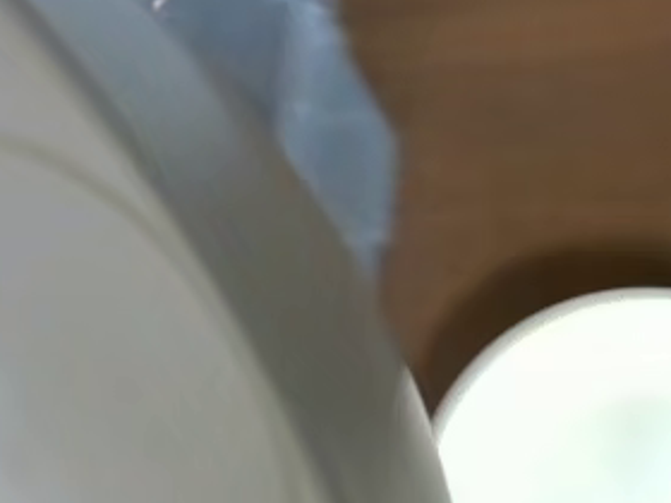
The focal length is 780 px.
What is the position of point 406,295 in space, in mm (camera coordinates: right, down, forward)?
(40, 25, 423)

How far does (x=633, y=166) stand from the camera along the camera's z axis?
387 millimetres

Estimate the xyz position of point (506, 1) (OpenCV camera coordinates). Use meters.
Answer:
(0.098, -0.141, 0.441)

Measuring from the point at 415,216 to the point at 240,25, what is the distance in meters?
0.134

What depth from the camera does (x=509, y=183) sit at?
41.3 centimetres

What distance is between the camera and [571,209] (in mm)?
395

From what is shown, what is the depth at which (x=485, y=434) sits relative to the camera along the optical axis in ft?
1.183

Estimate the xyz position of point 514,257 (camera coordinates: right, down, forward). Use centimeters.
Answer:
(9.5, 0.3, 40.2)

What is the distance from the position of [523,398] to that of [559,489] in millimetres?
48

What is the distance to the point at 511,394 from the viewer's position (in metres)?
0.358

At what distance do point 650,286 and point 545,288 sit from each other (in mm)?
53

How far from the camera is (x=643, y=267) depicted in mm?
372

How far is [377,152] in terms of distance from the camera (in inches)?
17.69

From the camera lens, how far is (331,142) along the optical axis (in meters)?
0.461

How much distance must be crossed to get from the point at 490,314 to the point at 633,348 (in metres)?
0.082

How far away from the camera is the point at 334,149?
1.511 feet

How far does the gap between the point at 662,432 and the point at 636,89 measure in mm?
177
